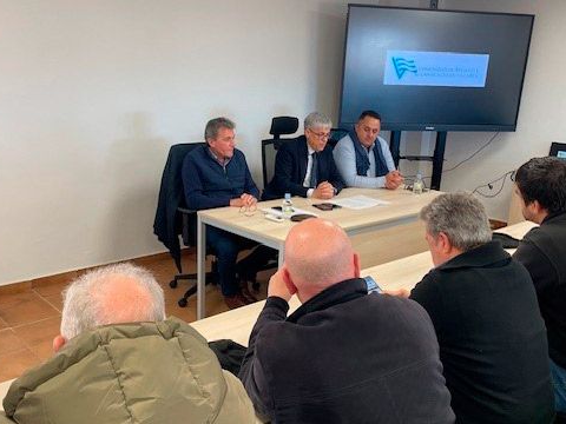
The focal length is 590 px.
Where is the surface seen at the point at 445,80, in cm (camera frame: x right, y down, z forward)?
(145, -118, 536)

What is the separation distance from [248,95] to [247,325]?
3.21 meters

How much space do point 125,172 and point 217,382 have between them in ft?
11.6

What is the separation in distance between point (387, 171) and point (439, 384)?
336 centimetres

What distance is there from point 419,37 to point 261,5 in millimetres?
1435

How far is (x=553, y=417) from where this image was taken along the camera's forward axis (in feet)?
5.60

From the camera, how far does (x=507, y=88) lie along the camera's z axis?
5458mm

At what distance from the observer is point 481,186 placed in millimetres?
6067

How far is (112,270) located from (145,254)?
3536 millimetres

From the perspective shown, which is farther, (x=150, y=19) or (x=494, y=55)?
(x=494, y=55)

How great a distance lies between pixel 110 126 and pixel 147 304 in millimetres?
3280

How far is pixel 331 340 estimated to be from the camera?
1268 millimetres

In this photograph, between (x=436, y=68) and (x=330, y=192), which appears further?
(x=436, y=68)

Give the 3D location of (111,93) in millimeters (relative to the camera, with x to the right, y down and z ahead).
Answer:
(-1189, -821, 4070)

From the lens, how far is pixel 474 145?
19.9 ft

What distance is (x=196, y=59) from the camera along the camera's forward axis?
4448mm

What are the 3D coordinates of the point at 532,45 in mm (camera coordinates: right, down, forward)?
(2297, -1538, 5524)

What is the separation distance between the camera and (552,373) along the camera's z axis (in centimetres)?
200

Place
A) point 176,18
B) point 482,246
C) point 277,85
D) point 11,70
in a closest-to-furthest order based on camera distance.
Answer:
point 482,246 < point 11,70 < point 176,18 < point 277,85

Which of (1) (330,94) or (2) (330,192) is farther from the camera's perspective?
(1) (330,94)

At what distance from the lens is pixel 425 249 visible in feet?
12.5

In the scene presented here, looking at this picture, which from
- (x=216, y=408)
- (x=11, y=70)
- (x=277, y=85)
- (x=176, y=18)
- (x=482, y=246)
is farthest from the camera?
(x=277, y=85)

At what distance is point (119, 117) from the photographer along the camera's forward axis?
415 cm
